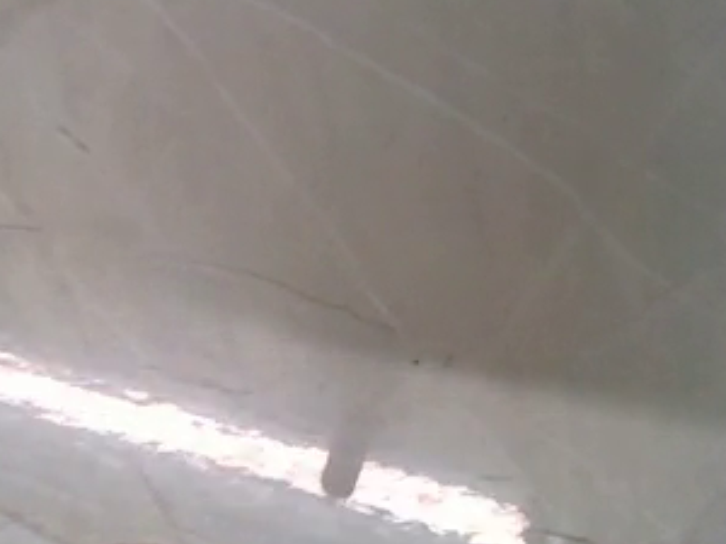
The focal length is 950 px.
> Let me know whether the spot at pixel x=54, y=242 is farther from the camera than 0.2 metres.
[A] No [B] Yes
A
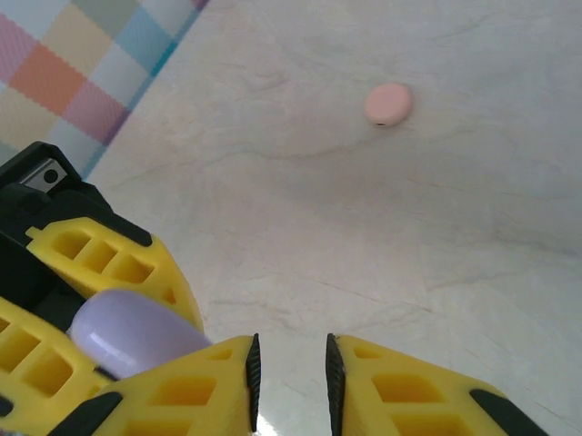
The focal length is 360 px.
> Let me know whether the spot at pixel x=552, y=93 is farther from the camera than 0.6 metres.
[A] Yes [B] No
B
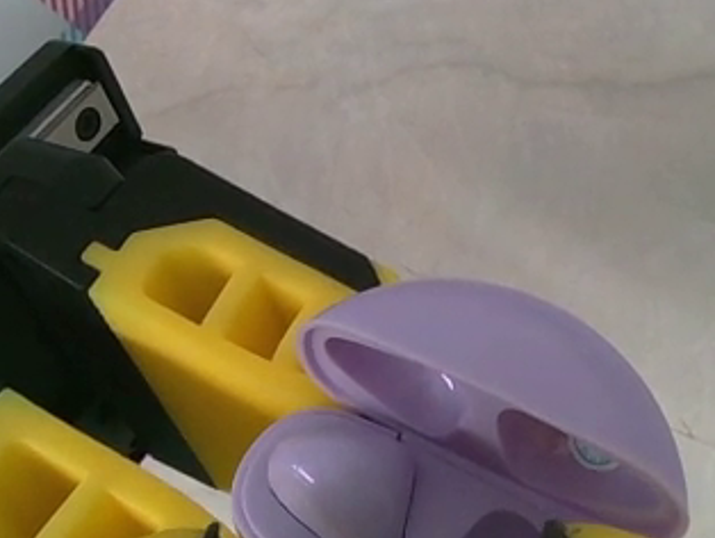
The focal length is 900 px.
> Let me know whether the spot at pixel x=294, y=274 is farther from the camera than 0.2 metres.
[A] No [B] Yes
A
